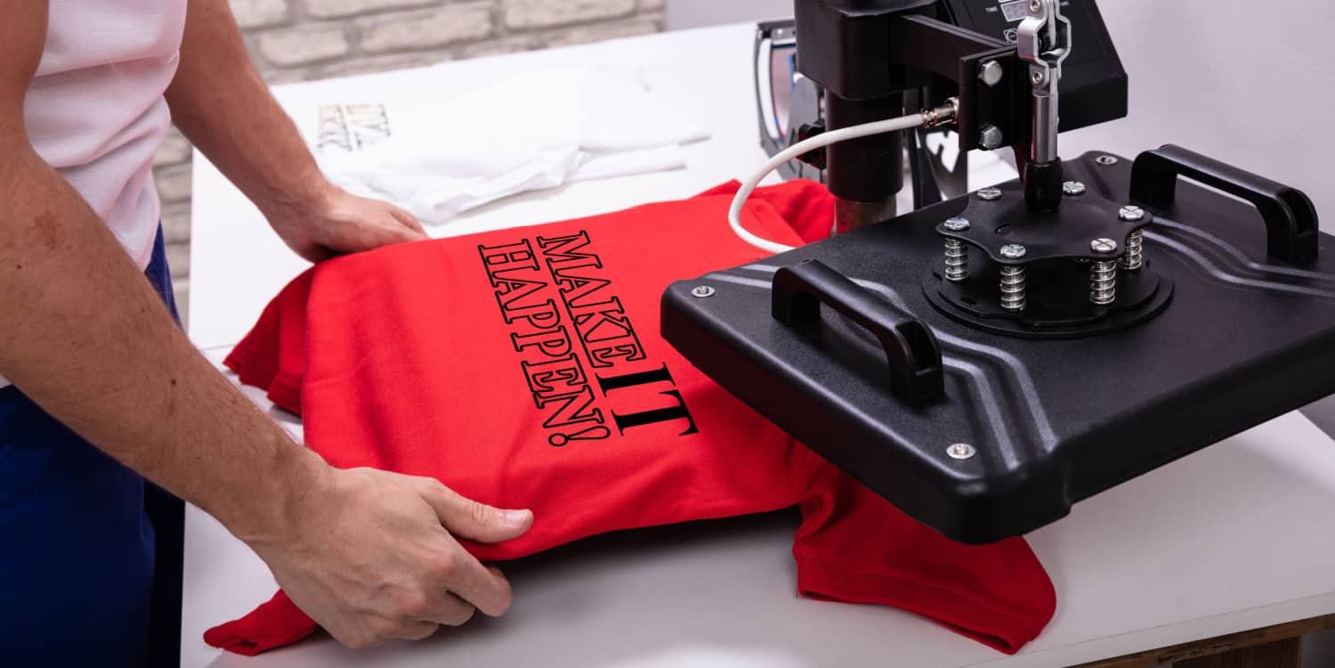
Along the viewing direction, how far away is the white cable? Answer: 1.31m.
